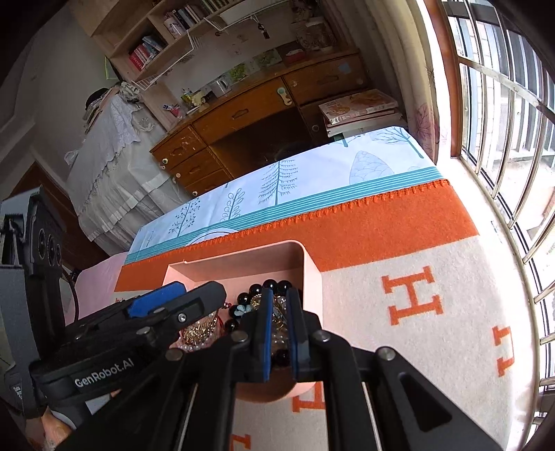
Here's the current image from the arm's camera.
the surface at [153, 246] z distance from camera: 15.9 in
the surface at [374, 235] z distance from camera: 7.5 in
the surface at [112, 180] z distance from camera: 42.5 in
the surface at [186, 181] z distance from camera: 46.3 in
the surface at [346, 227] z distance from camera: 8.4 in
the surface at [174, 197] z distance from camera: 49.8 in
